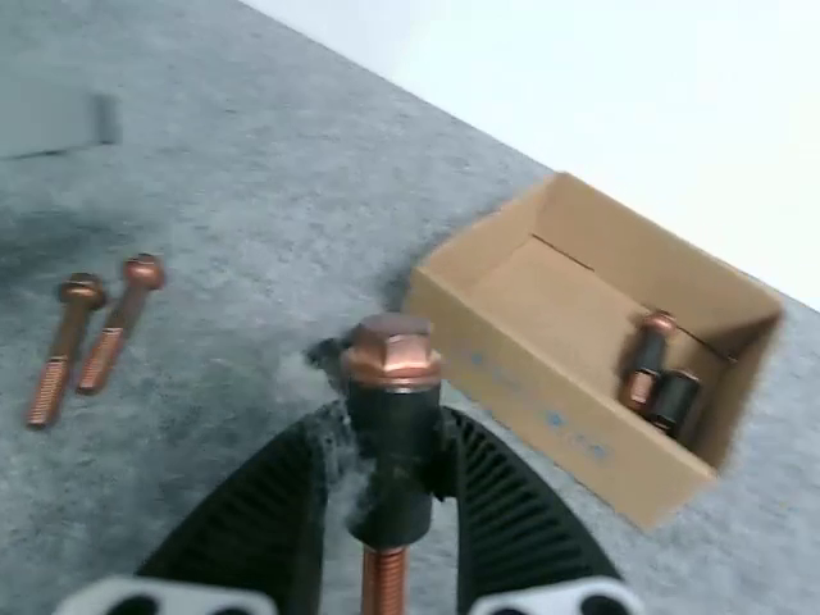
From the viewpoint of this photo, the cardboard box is 14.1 inches away.
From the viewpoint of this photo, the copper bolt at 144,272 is 11.0 inches away.
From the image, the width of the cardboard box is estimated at 6.1 inches.
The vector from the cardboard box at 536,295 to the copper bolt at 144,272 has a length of 8.6 inches.
